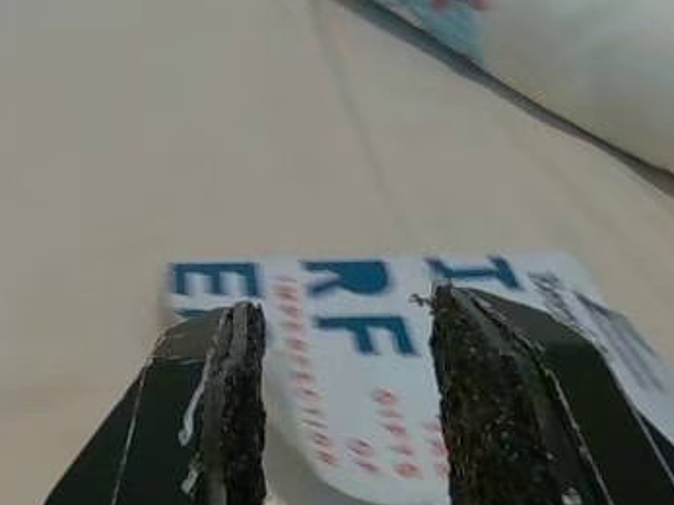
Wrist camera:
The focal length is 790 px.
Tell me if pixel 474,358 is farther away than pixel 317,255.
no
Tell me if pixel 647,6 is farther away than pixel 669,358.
yes
